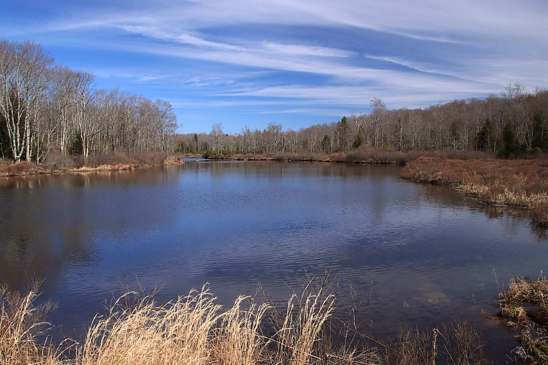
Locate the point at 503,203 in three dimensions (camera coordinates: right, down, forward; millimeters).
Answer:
(12540, 1156, 17844)

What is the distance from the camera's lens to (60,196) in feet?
68.3

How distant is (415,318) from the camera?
625 centimetres

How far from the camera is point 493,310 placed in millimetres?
6504

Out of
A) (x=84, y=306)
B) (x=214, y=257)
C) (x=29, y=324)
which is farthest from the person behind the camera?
(x=214, y=257)

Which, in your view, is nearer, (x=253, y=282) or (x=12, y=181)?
(x=253, y=282)

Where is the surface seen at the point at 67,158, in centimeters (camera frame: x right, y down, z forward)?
(-2425, -285, 3825)

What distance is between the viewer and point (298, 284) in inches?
308

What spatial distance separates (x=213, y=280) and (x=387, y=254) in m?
5.39

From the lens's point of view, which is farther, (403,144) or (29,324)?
(403,144)

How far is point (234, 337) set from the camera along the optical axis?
4215mm

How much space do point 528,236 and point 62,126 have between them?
159 feet

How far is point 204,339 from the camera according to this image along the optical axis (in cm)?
419

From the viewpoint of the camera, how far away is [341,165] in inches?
2151

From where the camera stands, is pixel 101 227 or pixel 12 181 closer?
pixel 101 227

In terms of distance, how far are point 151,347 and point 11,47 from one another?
39.6 metres

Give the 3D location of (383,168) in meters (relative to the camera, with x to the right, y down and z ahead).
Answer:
(15.65, -2.03, 46.66)

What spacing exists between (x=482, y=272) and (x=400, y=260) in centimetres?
205

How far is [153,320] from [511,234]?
13150 millimetres

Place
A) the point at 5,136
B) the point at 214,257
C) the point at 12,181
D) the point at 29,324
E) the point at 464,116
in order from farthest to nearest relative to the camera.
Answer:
the point at 464,116, the point at 5,136, the point at 12,181, the point at 214,257, the point at 29,324

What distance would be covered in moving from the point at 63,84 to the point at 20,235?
1441 inches

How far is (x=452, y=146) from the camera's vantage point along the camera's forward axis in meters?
67.4

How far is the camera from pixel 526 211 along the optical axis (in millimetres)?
16328
